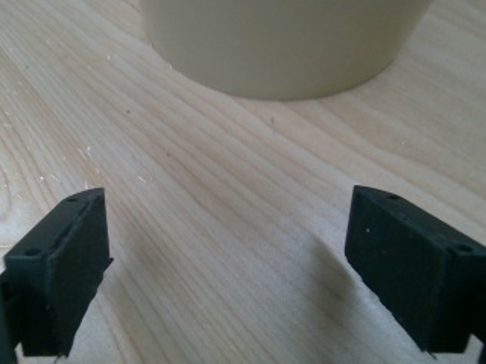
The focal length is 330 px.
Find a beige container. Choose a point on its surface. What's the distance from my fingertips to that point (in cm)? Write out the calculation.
Where the fingertips would meet: at (224, 201), depth ~ 11.2 cm
Beige container: at (283, 49), depth ~ 11.9 cm
Forward = object depth - fingertip depth = 11.9 - 11.2 = 0.7 cm
Right of the fingertips ~ 2.2 cm
Down from the fingertips ~ -5.5 cm
Distance = sqrt(forward**2 + right**2 + down**2) = sqrt(0.7**2 + 2.2**2 + (-5.5)**2) = 6.0 cm
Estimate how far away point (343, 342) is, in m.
0.096
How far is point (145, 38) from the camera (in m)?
0.167
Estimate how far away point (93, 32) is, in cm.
17.1
